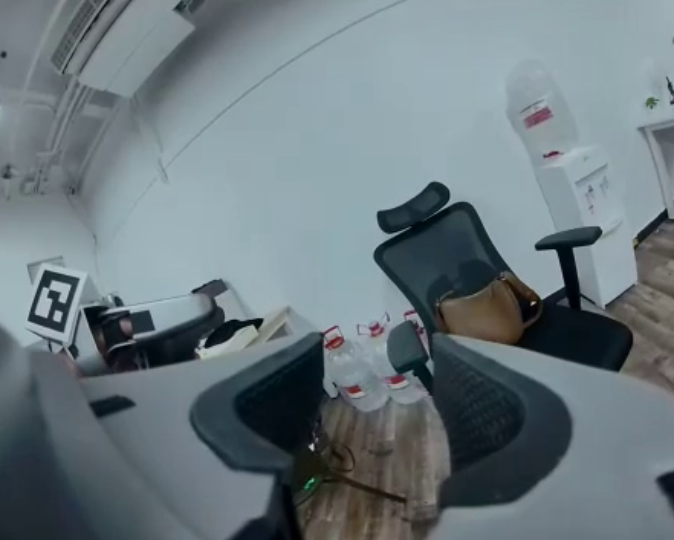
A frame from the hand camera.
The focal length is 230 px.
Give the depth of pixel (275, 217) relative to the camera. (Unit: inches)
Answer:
around 55.2 inches
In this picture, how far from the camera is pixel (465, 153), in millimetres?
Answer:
around 1006 millimetres
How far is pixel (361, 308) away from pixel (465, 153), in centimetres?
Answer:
around 108.1 centimetres
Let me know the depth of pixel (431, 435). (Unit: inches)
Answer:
around 38.4 inches
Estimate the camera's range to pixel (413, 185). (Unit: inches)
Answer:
around 44.6 inches
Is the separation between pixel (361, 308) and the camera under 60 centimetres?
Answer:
no
